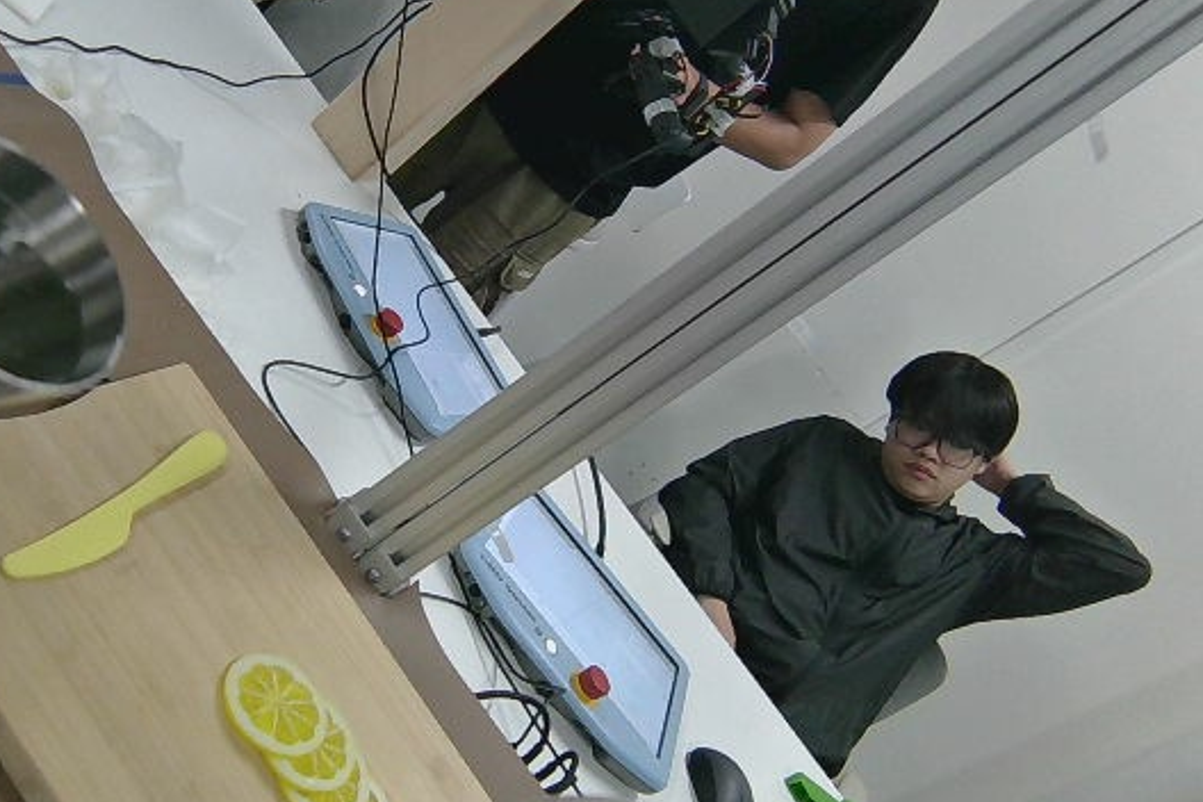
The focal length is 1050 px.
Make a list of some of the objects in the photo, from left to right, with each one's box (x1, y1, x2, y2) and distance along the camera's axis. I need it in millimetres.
1. yellow knife: [0, 431, 228, 579], 514 mm
2. lemon slice: [221, 654, 326, 756], 529 mm
3. lemon slice: [267, 704, 358, 791], 530 mm
4. blue tablet device: [298, 203, 506, 437], 1140 mm
5. blue tablet device: [456, 494, 688, 793], 1028 mm
6. gray office chair: [631, 494, 948, 722], 1843 mm

